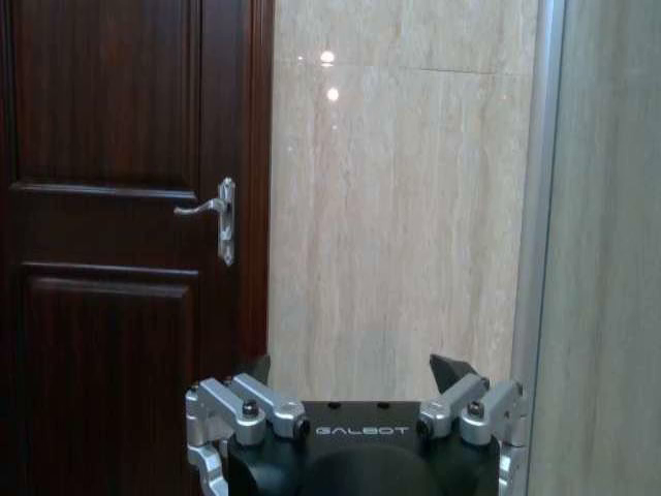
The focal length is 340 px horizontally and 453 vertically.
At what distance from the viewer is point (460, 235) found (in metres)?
0.69

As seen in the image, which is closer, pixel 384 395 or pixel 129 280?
pixel 384 395

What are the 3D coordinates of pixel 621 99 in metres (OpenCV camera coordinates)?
(0.548, -0.217, 0.636)

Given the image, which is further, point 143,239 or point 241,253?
point 143,239

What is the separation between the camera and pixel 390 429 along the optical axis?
0.425 feet

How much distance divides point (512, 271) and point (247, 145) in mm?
576

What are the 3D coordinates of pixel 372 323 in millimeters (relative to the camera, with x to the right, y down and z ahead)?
(79, 113, 697)

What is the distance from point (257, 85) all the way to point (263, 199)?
0.17 m

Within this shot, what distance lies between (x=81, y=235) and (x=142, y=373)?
0.946ft

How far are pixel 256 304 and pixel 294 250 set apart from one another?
0.11 metres

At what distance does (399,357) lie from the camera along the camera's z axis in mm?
701

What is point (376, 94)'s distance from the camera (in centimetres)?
66.7

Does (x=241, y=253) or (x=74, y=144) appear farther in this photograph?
(x=74, y=144)

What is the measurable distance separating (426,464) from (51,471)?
3.601ft

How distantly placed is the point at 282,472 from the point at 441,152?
0.64 m

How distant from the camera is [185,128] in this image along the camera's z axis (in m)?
0.77

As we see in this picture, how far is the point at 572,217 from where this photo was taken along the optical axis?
0.65 meters

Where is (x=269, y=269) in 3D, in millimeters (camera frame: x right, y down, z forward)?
(-134, 27, 678)

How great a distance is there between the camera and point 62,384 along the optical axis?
816mm

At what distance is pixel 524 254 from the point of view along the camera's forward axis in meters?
0.68

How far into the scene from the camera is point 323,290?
69.3cm
